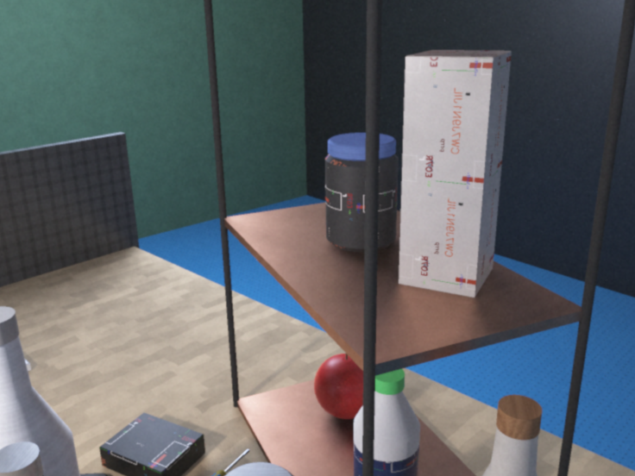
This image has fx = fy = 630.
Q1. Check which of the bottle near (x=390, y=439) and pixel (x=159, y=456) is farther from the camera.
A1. Pixel (x=159, y=456) is the farther one.

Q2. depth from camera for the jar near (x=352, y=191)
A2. 24.2 in.

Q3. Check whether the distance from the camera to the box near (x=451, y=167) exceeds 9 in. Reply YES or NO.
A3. YES

